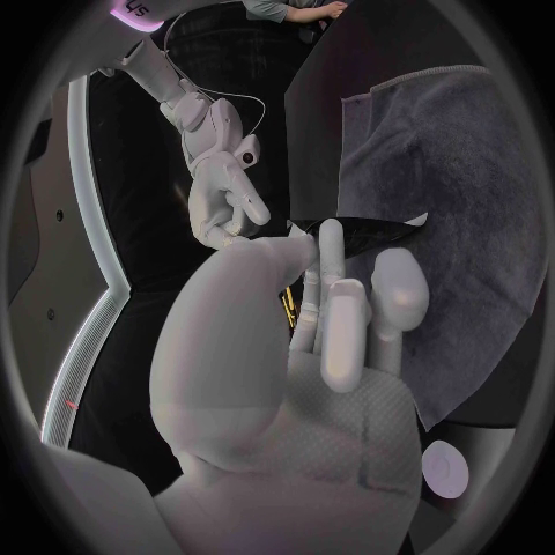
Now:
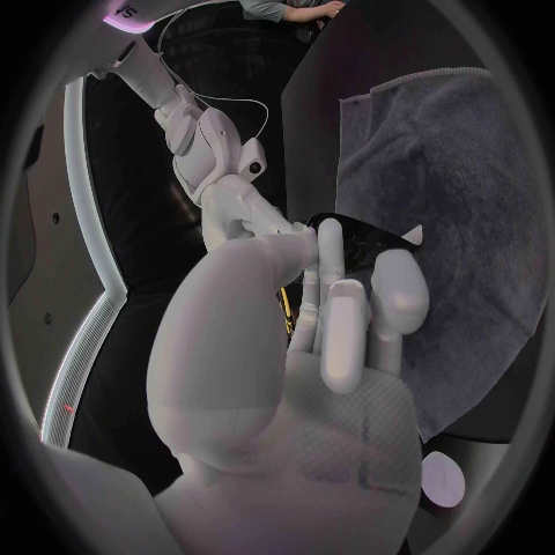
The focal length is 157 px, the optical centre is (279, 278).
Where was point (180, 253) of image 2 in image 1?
[183, 252]
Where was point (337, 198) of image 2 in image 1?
[339, 193]
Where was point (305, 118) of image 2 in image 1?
[308, 117]
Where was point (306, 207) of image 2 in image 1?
[309, 204]
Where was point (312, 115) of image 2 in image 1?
[315, 114]
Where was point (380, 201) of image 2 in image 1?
[381, 195]
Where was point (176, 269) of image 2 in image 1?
[178, 268]
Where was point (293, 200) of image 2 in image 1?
[295, 197]
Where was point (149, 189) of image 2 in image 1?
[153, 187]
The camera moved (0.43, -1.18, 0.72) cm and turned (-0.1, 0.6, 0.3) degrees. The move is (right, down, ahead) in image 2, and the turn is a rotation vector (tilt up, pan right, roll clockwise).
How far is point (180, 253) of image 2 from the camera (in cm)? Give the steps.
Same point in image 1: (183, 252)
Lens distortion: too large to triangulate
Estimated depth ≈ 114.6 cm
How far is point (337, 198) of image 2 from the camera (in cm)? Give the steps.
Same point in image 1: (339, 193)
Lens distortion: too large to triangulate
Estimated depth ≈ 27.5 cm
